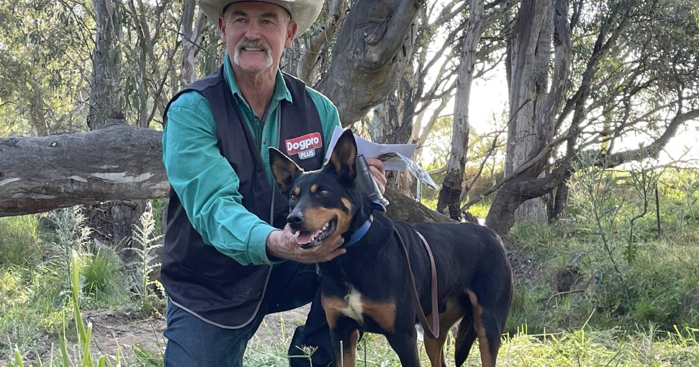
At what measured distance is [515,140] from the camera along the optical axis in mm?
13469

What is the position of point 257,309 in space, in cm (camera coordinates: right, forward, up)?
(-45, 331, -61)

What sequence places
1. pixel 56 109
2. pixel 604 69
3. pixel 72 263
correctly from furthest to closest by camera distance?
pixel 56 109
pixel 604 69
pixel 72 263

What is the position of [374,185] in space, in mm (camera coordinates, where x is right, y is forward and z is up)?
(115, 3172, -9)

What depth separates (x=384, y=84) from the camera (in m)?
5.93

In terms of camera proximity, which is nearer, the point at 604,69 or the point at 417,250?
the point at 417,250

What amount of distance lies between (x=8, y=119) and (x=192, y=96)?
23361 mm

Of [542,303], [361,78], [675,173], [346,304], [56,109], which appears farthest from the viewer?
[56,109]

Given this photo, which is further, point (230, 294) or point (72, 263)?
point (230, 294)

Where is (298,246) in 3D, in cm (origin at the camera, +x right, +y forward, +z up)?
(-20, 262, -24)

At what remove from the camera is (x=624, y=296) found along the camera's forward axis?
7.02 meters

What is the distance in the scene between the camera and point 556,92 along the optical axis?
39.6 feet

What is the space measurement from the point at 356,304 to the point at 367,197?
0.50 m

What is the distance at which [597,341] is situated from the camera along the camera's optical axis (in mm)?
5578

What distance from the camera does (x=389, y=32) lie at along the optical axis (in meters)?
5.43

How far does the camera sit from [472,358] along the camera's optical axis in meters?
4.62

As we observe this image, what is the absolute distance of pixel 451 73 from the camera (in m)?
19.0

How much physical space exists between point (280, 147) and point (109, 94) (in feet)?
19.6

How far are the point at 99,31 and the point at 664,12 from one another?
993 cm

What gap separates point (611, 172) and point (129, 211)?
6855 mm

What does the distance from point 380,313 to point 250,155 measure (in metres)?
0.94

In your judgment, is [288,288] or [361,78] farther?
[361,78]

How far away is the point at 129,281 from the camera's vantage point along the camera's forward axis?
6930 millimetres
